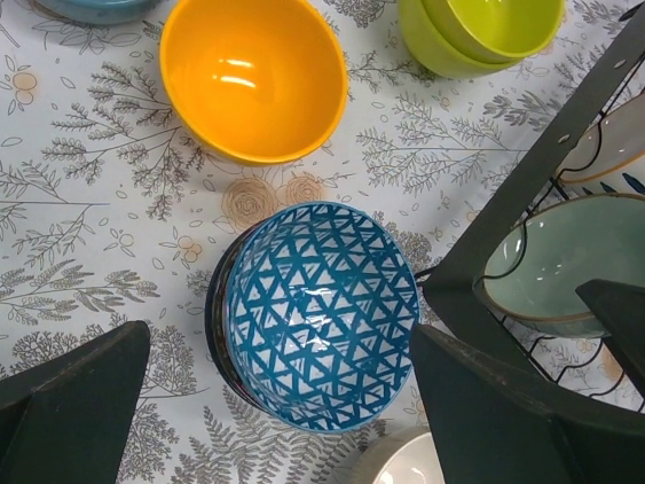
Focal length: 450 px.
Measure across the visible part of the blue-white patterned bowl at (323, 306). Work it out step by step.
Real size ~ 11.5 cm
Opposite edges: (322, 203), (322, 431)
Size in pixels = 431 - 203 = 228 px
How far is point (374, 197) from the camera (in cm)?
34.0
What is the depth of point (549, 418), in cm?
7.3
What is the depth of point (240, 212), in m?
0.31
